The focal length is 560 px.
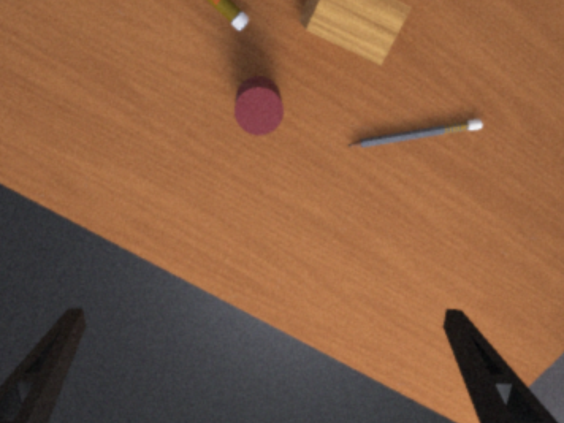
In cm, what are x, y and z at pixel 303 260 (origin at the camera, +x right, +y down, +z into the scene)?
(1.9, 4.4, 50.8)

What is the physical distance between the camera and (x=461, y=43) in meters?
0.434

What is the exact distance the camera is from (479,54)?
0.439 meters

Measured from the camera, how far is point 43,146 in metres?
0.452

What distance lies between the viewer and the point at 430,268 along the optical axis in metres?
0.518

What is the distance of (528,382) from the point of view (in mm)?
580

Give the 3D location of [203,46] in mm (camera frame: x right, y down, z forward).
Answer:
(-60, -127, 425)

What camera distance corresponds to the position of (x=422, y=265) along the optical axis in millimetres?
516

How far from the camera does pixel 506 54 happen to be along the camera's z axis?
0.440 meters

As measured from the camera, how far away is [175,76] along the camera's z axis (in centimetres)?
43.3
